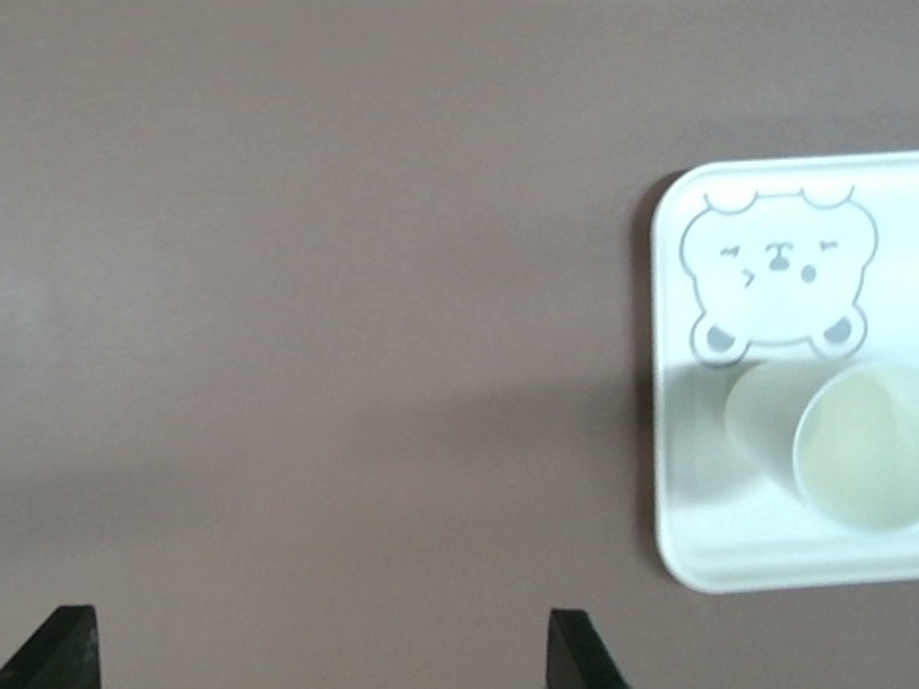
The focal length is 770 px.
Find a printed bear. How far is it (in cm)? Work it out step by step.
Location: (772, 262)
Opposite edges: (695, 282), (864, 271)
Apparent size = √((864 - 695)² + (282 - 271)²) = 169 px
Real size ≈ 8.9 cm
Depth = focal length × real size / apparent size = 770 × 8.9 / 169 = 40.6 cm
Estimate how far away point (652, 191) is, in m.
0.388
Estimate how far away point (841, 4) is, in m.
0.378
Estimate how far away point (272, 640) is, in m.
0.412
